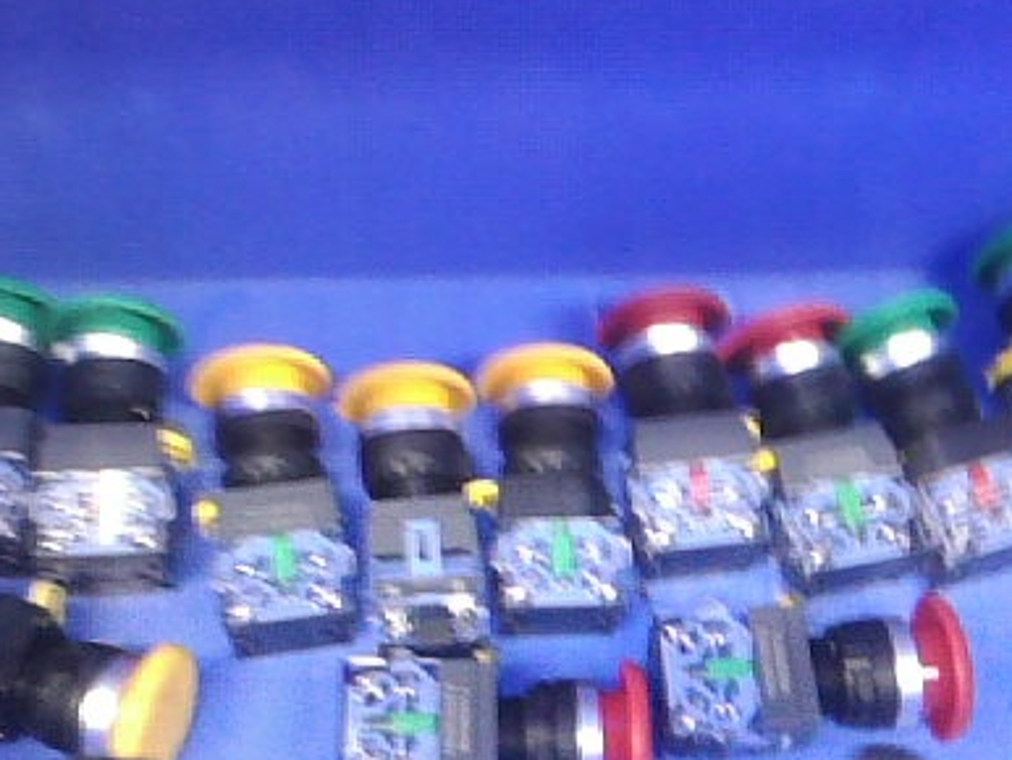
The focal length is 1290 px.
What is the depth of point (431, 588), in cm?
32.6
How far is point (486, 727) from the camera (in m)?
0.317
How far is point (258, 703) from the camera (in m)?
0.341
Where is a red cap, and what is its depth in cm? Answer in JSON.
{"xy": [682, 302], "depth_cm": 35.7}
